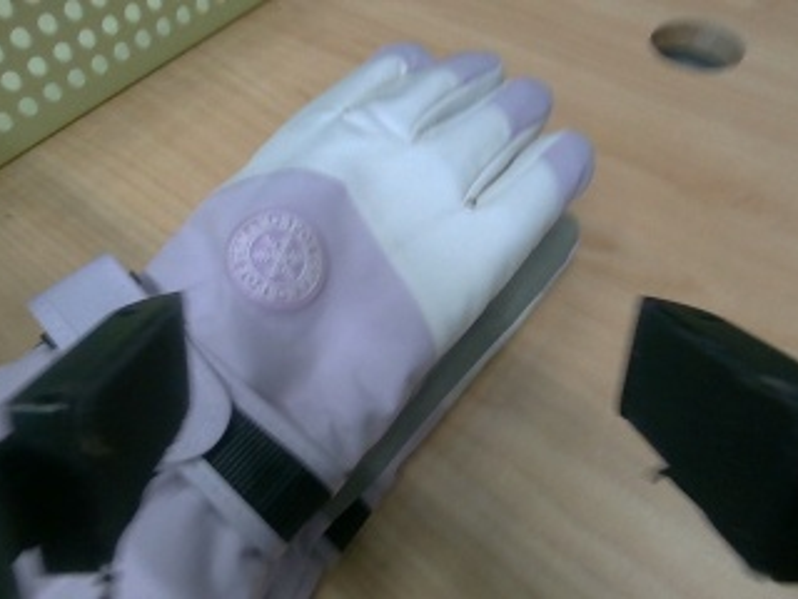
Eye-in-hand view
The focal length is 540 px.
**Question:** Does a 0.6in opening suffice to grasp the round embossed badge at (x=278, y=258) across its width?
**Answer:** No.

**Question:** camera to the round embossed badge at (x=278, y=258) distance pls
**Answer:** It's 6in away.

